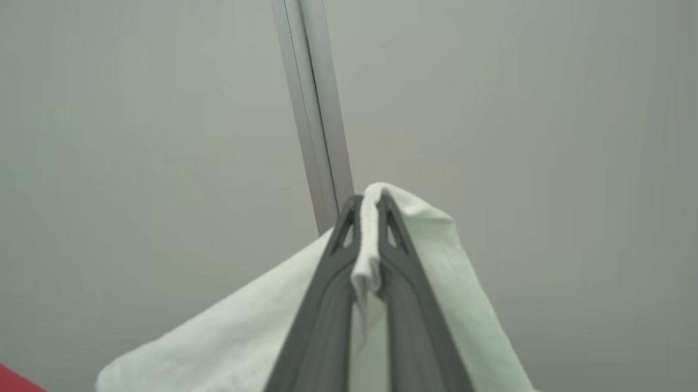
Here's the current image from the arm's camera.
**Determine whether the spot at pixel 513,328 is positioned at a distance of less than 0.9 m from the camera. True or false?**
true

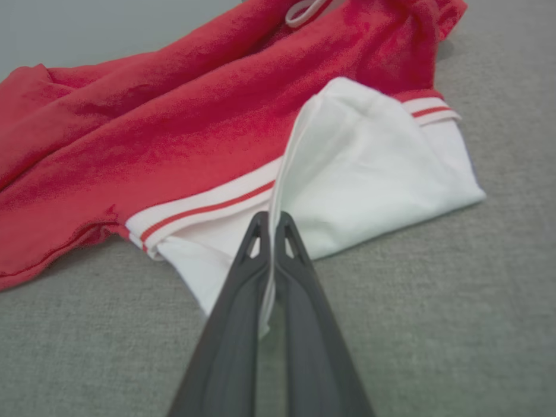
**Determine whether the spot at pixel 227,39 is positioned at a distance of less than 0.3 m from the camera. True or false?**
true

